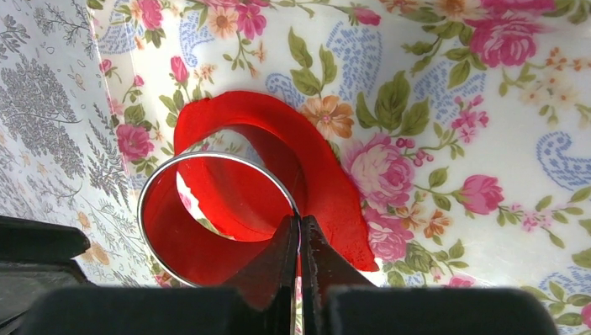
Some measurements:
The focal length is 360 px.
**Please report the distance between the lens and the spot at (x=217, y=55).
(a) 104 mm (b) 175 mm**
b

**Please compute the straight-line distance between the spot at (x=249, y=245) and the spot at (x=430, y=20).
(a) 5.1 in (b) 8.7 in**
a

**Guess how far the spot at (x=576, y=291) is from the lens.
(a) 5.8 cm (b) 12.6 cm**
b

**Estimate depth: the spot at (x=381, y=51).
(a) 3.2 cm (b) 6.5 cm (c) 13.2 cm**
c

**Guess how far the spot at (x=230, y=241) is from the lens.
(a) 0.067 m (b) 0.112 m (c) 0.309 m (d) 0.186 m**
d

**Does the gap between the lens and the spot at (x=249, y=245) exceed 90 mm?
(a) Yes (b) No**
a

